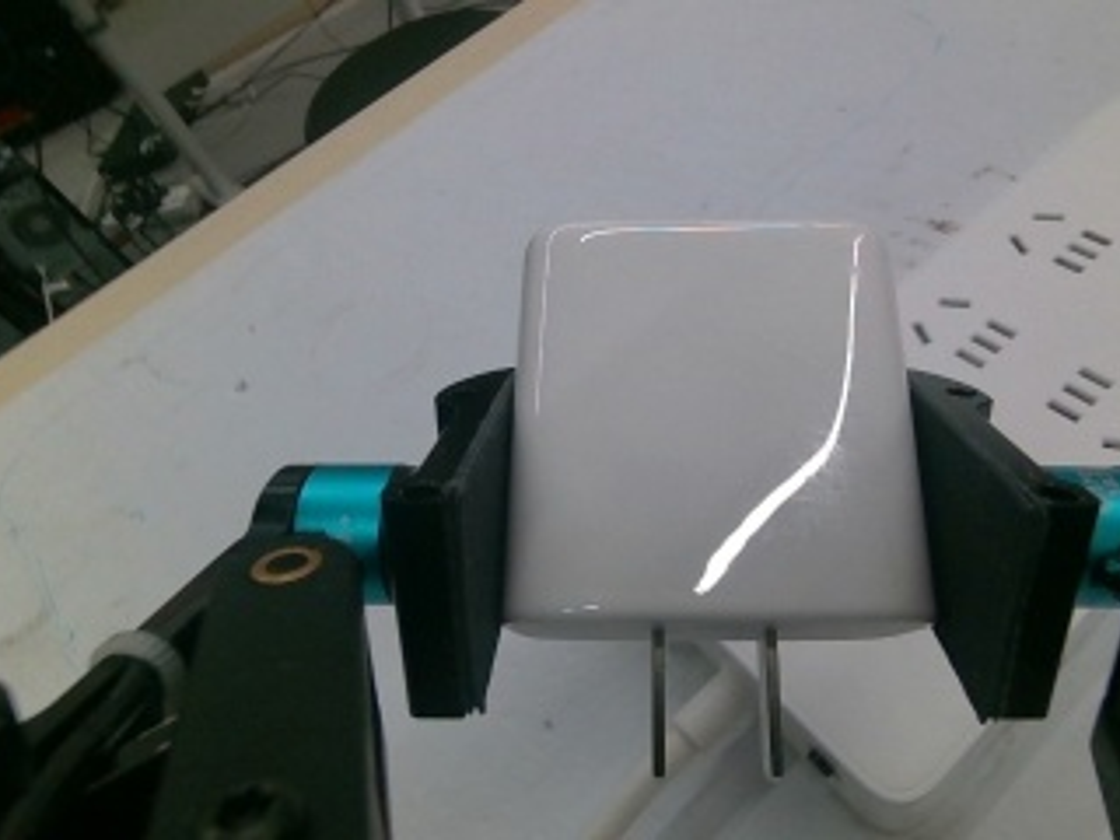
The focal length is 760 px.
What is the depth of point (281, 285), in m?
0.328
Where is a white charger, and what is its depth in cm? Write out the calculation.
Pixel: (715, 519)
Opposite edges: (512, 498), (918, 498)
Size in the image = 918 - 512 = 406 px
Real size: about 5.0 cm
Distance from the camera = focal length * real size / size in the image = 760 * 5.0 / 406 = 9.4 cm
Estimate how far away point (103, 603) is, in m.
0.248
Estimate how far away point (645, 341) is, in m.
0.100
